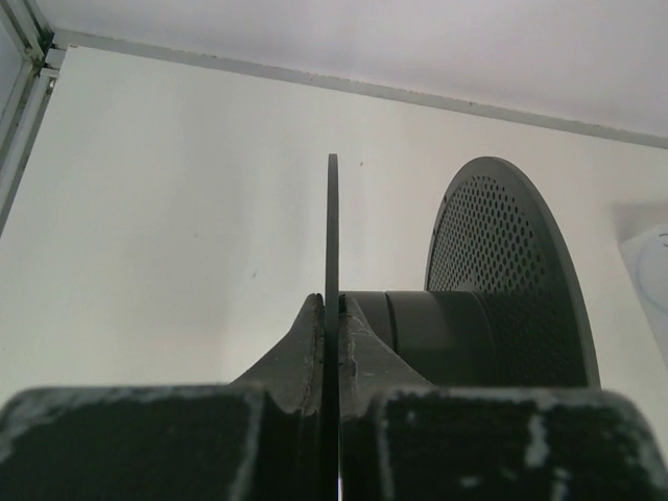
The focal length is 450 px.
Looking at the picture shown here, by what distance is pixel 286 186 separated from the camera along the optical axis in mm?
501

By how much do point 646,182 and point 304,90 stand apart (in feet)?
1.59

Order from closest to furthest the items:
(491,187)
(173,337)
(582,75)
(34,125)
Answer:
(491,187) < (173,337) < (34,125) < (582,75)

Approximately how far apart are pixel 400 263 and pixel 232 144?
23.1 centimetres

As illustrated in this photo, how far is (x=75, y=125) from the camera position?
0.48 m

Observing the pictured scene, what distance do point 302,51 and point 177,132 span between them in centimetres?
18.2

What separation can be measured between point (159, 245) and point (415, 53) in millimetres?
373

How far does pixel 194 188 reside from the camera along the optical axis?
479mm

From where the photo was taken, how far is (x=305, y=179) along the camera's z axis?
509 mm

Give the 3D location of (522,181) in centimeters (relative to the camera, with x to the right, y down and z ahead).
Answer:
(6.2, -2.3, 14.7)

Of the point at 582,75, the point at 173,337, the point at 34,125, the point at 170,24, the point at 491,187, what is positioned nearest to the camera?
the point at 491,187

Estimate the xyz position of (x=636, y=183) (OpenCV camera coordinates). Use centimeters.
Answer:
(41.4, -9.2, 60.6)

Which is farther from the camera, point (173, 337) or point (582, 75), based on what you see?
point (582, 75)

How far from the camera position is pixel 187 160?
1.606 feet

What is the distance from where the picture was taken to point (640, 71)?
549mm

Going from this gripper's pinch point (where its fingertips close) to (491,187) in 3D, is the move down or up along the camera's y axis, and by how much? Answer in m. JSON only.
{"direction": "up", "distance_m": 0.042}

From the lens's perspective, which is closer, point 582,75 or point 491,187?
point 491,187

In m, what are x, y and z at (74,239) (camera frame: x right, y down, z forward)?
(-0.252, -0.011, 0.435)

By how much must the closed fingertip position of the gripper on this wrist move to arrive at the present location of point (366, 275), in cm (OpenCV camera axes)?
(3.5, 0.8, 33.1)

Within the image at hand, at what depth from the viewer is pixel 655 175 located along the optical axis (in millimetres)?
619

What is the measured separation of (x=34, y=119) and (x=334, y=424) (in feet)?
1.78

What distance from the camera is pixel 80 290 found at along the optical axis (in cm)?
41.9

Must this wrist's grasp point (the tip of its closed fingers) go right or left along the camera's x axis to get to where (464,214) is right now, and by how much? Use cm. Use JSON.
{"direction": "right", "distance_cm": 5.6}

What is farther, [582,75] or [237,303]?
[582,75]

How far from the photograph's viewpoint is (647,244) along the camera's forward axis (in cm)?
52.6

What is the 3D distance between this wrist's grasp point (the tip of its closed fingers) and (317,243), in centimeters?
33.5

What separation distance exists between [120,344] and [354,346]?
1.227ft
